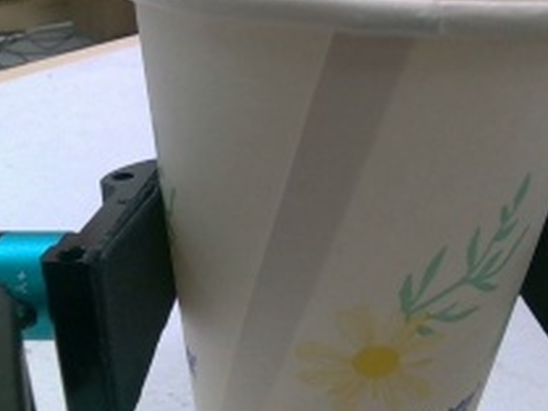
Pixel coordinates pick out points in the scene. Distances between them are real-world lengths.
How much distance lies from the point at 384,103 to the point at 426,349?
36mm

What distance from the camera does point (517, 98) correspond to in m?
0.06

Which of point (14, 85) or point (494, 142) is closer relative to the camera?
point (494, 142)

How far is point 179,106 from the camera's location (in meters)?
0.07

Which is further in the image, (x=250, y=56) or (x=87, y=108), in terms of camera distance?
(x=87, y=108)

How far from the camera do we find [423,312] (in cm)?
7.3

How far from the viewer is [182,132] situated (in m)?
0.07

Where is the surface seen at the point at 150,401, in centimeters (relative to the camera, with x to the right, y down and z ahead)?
(-4.1, 6.6, 19.4)

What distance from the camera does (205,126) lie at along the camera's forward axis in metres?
0.07

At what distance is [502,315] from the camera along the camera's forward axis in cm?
8.3

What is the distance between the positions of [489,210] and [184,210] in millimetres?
40

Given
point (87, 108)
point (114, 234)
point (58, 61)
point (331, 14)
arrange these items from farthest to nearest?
point (58, 61)
point (87, 108)
point (114, 234)
point (331, 14)

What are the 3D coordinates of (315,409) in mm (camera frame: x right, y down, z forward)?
(6, 29, 81)

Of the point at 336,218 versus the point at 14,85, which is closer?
the point at 336,218

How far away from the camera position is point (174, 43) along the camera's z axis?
0.217ft

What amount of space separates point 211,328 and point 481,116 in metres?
0.05

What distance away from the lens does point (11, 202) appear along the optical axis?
293mm

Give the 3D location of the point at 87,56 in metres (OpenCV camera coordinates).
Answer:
(-0.160, -0.129, 0.493)

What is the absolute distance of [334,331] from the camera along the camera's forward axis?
0.245 ft

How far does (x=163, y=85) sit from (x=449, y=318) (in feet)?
0.16

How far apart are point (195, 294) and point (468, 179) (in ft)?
0.14

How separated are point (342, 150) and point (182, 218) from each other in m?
0.03

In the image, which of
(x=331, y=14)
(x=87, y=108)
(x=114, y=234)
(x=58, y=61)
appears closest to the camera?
(x=331, y=14)
